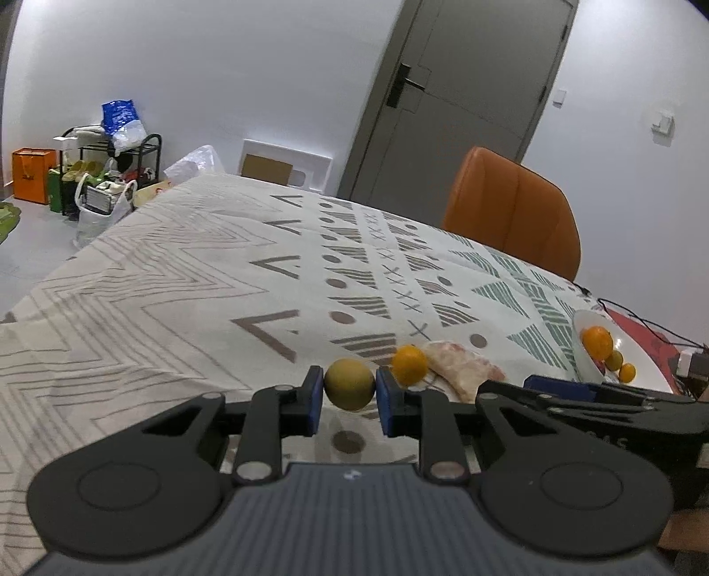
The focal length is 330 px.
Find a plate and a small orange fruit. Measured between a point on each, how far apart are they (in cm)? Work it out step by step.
Plate: pixel (582, 359), depth ≈ 26.2 cm
Small orange fruit: pixel (410, 358), depth ≈ 21.0 cm
Gap in the image plane ≈ 18.9 cm
Depth gap = 26.2 − 21.0 = 5.2 cm
Distance = √(gap in the image plane² + depth gap²) = √(18.9² + 5.2²) = 19.6 cm
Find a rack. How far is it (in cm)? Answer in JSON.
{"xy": [155, 153], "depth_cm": 140.4}
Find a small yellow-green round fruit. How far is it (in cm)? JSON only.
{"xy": [349, 383], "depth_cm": 13.1}
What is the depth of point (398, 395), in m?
0.106
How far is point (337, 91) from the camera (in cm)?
135.5
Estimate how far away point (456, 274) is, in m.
0.377
